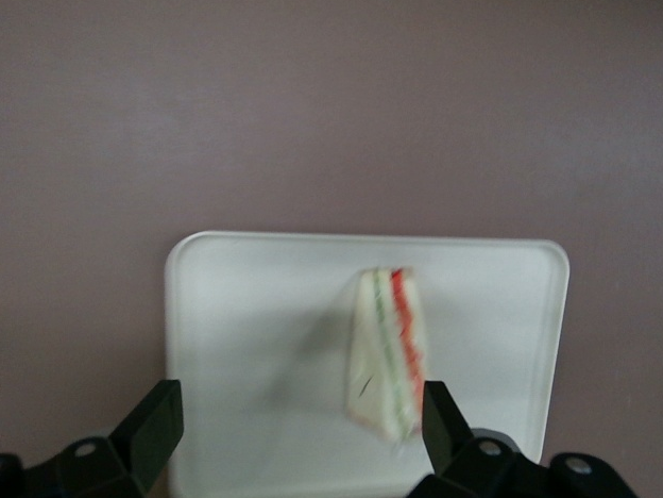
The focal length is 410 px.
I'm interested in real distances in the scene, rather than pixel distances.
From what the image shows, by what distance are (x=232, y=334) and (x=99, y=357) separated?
11.3 centimetres

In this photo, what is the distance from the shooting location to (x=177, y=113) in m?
0.334

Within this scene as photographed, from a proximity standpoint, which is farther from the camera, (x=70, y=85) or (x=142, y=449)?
(x=70, y=85)

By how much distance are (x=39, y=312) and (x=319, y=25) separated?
331 mm

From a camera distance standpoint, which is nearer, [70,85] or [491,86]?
[70,85]

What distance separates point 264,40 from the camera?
33.7 cm

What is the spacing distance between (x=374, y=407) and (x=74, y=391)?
260mm

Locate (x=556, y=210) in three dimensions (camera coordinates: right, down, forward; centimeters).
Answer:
(22.3, -3.8, 40.5)

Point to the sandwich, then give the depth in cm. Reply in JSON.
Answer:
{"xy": [389, 354], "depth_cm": 35.9}

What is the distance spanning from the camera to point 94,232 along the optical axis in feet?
1.105

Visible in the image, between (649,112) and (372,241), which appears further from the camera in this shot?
(649,112)

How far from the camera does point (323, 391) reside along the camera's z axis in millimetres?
390

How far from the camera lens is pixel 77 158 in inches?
12.86

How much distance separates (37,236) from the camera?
0.331 meters

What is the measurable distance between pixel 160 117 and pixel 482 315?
13.47 inches

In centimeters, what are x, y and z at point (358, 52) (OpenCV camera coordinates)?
(2.3, -16.7, 35.1)

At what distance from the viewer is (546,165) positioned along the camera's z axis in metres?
0.396

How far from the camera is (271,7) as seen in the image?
33.4 cm

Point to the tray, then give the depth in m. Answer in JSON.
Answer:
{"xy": [259, 312], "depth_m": 0.368}
